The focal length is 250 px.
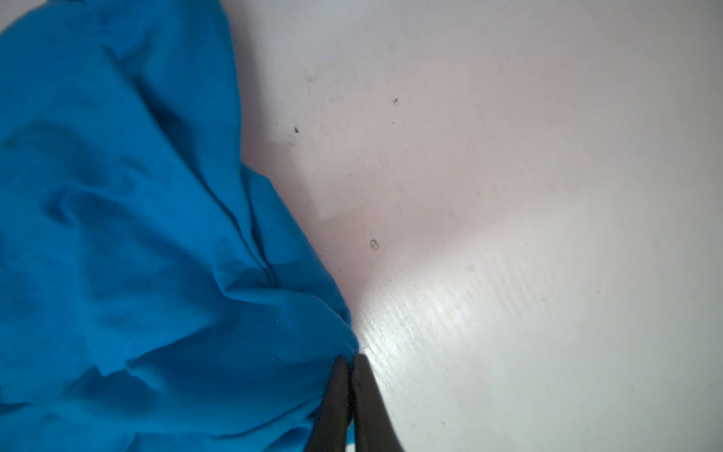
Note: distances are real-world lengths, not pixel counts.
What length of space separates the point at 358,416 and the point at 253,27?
16.4 centimetres

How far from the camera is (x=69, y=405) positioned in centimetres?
12.0

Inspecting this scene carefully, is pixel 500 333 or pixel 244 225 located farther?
pixel 500 333

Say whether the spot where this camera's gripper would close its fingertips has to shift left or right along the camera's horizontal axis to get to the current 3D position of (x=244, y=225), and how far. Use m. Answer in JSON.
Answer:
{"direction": "left", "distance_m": 0.046}

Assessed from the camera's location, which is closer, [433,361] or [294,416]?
[294,416]

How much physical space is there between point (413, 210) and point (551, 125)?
0.264 ft

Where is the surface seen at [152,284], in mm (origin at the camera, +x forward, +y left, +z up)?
(113, 88, -25)

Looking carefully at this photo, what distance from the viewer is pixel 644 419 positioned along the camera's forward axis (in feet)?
0.46

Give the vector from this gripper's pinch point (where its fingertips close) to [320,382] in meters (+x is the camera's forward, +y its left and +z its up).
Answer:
(0.023, 0.012, -0.018)

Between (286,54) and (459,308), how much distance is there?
15.7 centimetres

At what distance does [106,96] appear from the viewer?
109 mm

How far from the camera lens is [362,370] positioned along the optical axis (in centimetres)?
8.2

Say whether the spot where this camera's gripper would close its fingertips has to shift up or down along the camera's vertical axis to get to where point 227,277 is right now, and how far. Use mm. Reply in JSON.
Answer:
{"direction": "up", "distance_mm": 27}

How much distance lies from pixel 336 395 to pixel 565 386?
0.15 metres

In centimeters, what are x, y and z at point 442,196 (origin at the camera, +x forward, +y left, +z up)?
(13.5, -5.0, 1.4)

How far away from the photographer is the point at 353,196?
0.14m

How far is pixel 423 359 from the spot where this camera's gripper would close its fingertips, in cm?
7.0

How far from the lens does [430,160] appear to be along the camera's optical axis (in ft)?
0.44

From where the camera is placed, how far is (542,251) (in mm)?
135

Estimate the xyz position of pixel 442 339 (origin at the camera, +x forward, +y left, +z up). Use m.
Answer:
(0.143, -0.053, -0.060)

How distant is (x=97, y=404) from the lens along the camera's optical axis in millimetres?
116

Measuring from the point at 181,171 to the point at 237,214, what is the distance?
28 millimetres

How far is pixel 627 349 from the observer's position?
0.452 feet

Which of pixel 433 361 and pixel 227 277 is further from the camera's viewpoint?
pixel 433 361

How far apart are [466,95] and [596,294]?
0.12 m
